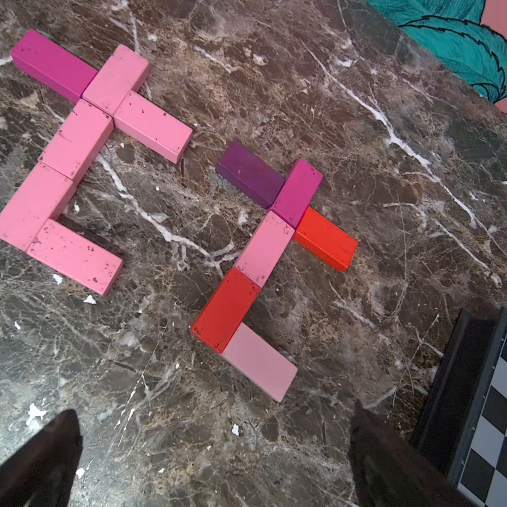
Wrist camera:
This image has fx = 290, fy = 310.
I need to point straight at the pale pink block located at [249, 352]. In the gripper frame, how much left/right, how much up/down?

To line the gripper up with the pale pink block located at [249, 352] in its own frame, it should move 1.1 in right and 3.0 in down.

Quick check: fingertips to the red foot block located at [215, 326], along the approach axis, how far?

Around 4.7 in forward.

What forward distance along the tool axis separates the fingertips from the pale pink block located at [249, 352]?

Close to 4.4 in.

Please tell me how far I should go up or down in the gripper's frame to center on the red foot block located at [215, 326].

For the arm to point straight at the red foot block located at [215, 326], its up/down shift in the end effector's frame is 2.2 in down.

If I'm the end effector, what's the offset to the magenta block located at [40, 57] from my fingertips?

The fingertips need to go 5.6 in left, 4.8 in up and 8.3 in forward.

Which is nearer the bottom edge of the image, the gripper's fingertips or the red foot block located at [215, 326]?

The gripper's fingertips are closer to the bottom edge than the red foot block located at [215, 326].

